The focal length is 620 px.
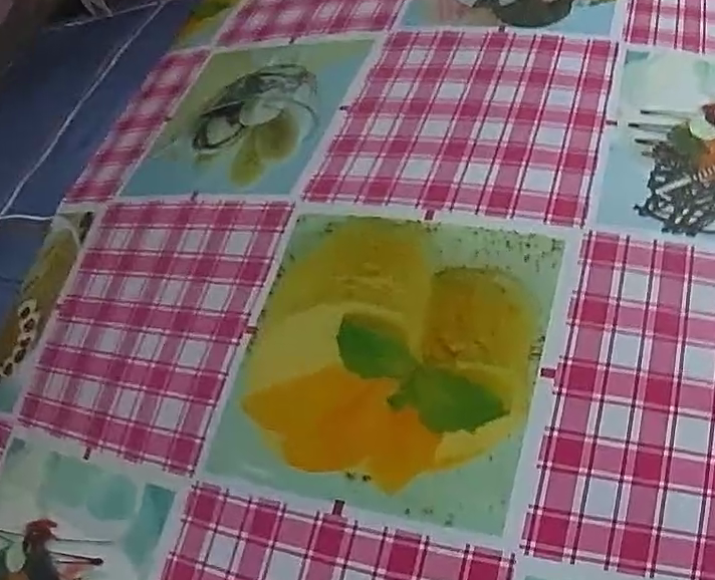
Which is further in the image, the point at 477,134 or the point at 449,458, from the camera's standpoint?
the point at 477,134

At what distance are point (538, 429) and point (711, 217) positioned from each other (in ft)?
0.362

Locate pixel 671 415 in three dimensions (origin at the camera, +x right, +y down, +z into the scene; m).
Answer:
(0.100, 0.039, 0.176)

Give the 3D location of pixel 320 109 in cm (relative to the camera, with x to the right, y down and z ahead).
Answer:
(-2.2, -9.1, 30.5)

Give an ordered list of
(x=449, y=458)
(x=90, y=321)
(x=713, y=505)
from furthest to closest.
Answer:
(x=90, y=321) → (x=449, y=458) → (x=713, y=505)

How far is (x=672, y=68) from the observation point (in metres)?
0.257

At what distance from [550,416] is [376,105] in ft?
0.583

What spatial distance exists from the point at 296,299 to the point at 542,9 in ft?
0.670

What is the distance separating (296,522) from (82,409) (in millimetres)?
123

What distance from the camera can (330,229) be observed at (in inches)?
10.16

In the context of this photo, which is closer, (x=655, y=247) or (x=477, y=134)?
(x=655, y=247)

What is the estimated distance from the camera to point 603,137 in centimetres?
24.5

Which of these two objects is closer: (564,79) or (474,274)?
(474,274)

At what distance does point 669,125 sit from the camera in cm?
24.0

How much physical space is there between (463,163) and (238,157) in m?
0.116

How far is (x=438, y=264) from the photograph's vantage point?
0.233 metres

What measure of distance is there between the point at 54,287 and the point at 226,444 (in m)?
0.155

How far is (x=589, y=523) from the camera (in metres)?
0.166

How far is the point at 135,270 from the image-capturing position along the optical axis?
28.8 centimetres

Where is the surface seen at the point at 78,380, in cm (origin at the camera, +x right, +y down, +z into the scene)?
(-13.1, 3.4, 26.5)

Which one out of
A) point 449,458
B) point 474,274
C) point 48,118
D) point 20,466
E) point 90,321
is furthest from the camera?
point 48,118

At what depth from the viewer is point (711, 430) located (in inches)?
6.64

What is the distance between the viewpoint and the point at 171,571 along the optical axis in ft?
0.659
